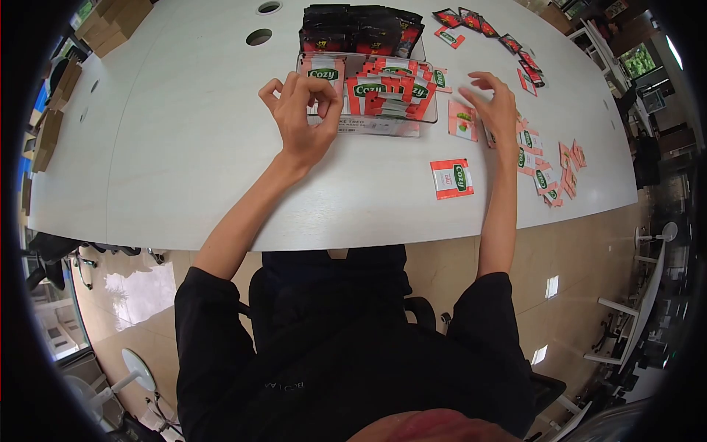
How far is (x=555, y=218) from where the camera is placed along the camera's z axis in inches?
16.19

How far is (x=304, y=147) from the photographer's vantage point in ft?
0.826

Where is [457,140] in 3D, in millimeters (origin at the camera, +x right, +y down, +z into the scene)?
(171, -119, 381)

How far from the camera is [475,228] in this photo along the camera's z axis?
1.218 ft

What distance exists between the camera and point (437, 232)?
35.9 centimetres

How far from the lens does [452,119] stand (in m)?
0.380

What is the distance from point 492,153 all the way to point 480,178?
0.064 metres

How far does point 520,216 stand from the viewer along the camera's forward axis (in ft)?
1.336

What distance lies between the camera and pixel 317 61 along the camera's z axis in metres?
0.281

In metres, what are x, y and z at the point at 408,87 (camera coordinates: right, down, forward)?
(0.064, -0.172, 0.295)

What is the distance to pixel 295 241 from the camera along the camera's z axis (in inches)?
12.89

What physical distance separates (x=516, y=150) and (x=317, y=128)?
0.324m

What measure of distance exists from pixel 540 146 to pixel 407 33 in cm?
39.2

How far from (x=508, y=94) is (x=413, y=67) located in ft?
0.567

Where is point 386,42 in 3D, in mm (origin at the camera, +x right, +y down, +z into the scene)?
(34, -256, 289)

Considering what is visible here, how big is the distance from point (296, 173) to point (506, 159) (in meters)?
0.325

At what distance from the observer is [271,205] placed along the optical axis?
0.294 m
